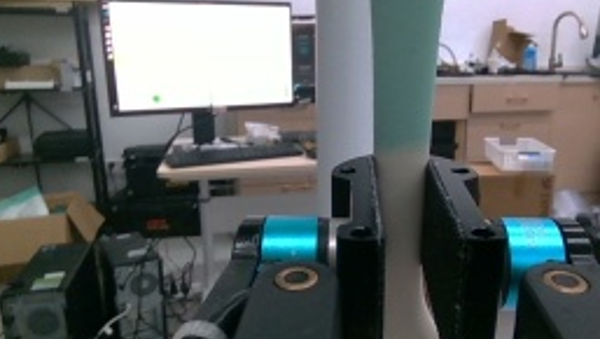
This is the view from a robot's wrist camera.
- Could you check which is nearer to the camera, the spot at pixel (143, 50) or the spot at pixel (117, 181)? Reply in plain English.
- The spot at pixel (143, 50) is closer.
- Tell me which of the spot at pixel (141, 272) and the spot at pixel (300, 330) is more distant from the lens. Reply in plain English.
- The spot at pixel (141, 272) is further away.
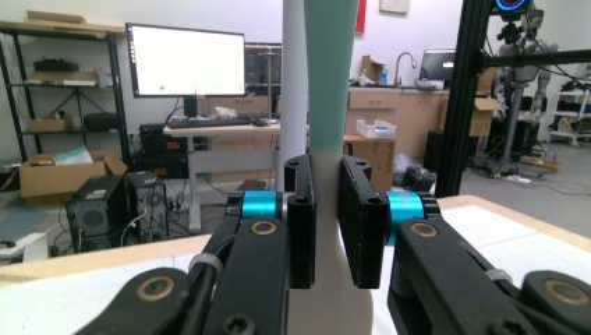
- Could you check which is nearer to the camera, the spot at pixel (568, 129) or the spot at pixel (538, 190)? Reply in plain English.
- The spot at pixel (538, 190) is closer.
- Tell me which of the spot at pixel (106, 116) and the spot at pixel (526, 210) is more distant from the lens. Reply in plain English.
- The spot at pixel (106, 116) is further away.
